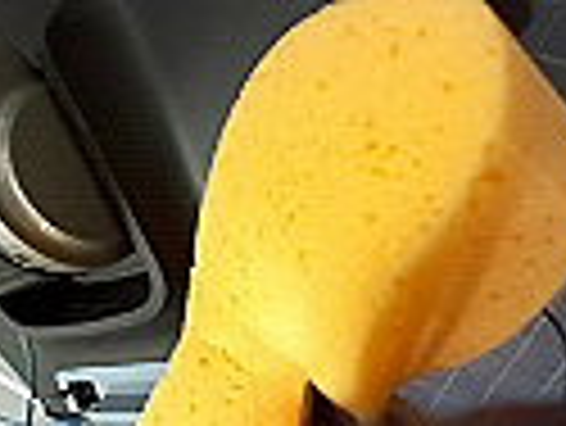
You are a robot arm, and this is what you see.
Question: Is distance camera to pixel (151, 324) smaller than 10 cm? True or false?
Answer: False

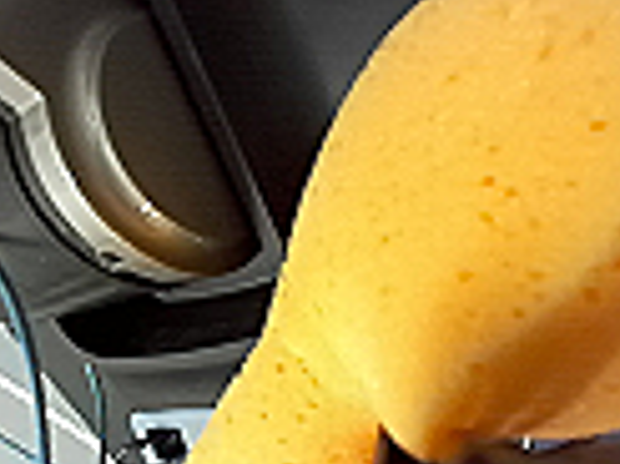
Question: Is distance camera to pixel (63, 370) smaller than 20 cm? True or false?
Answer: False

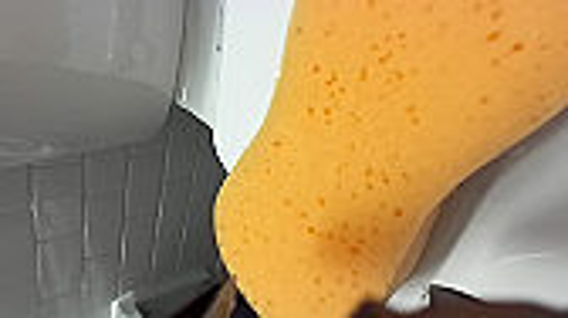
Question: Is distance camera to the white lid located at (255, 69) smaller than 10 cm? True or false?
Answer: False

